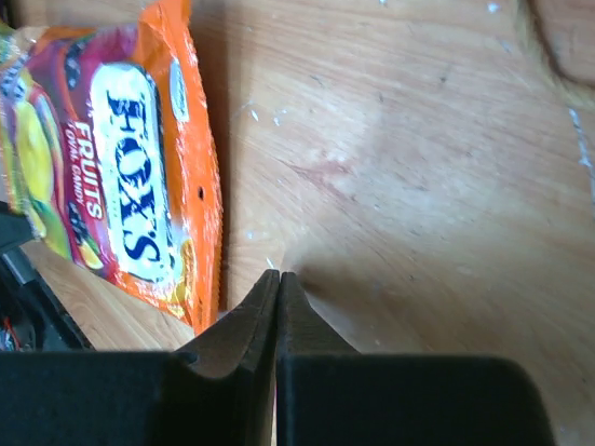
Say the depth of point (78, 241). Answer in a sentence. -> It's roughly 8.6 inches from the lens.
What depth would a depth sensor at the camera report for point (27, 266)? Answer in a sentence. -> Its depth is about 15.9 inches.
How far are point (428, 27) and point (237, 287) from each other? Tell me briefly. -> approx 4.7 inches
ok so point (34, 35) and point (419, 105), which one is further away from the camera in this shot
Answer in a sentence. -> Point (34, 35) sits farther back.
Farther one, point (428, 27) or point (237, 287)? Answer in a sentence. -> That's point (237, 287).
